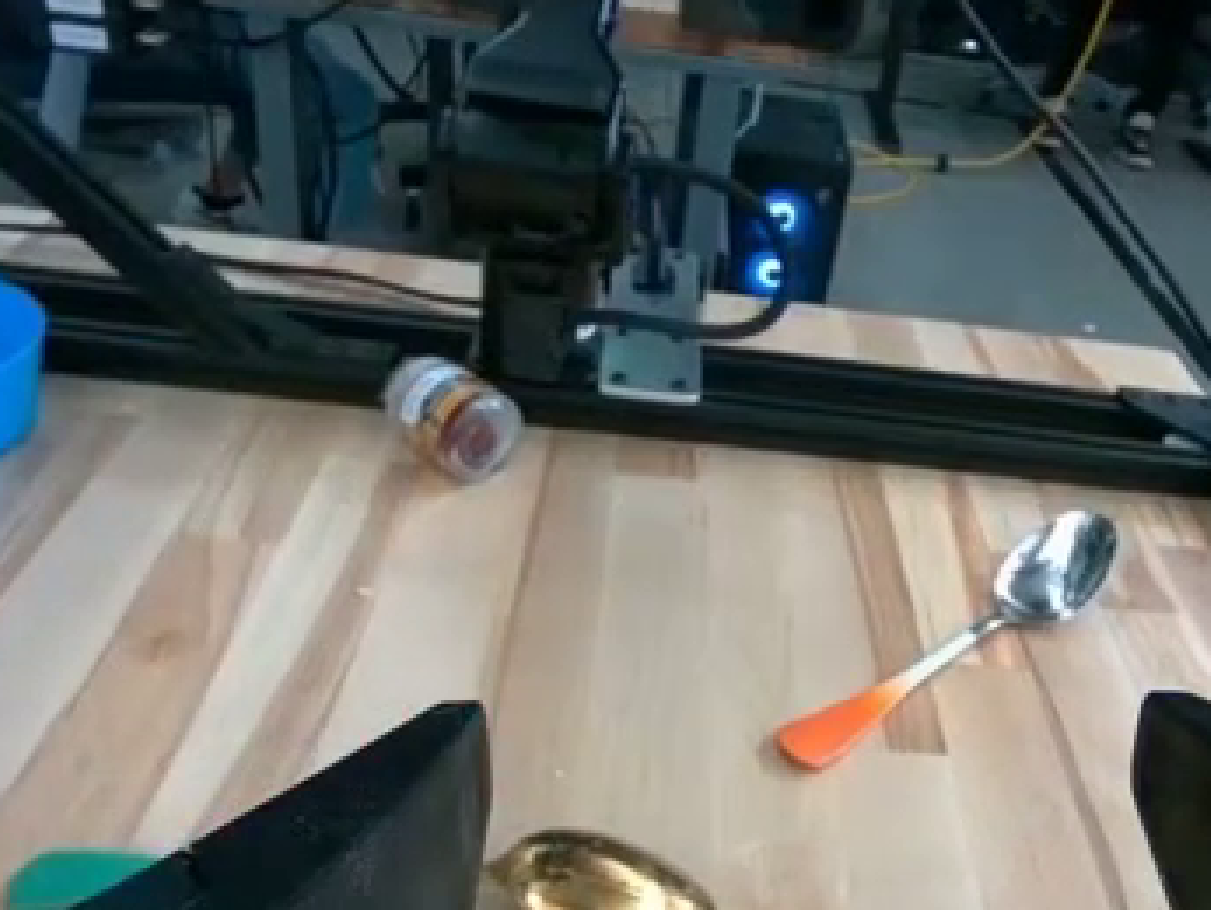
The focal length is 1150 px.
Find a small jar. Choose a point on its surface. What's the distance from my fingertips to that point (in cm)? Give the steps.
Where the fingertips would meet: at (845, 765), depth: about 10.9 cm
Small jar: at (453, 418), depth: about 49.9 cm
Forward = object depth - fingertip depth = 49.9 - 10.9 = 39.0 cm
Right of the fingertips: about -13.3 cm
Down from the fingertips: about -8.5 cm
Straight-line distance = sqrt(forward^2 + right^2 + down^2) = sqrt(39.0^2 + (-13.3)^2 + (-8.5)^2) = 42.1 cm
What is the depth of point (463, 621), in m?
0.443
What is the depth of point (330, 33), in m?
1.548
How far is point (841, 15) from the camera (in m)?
0.304
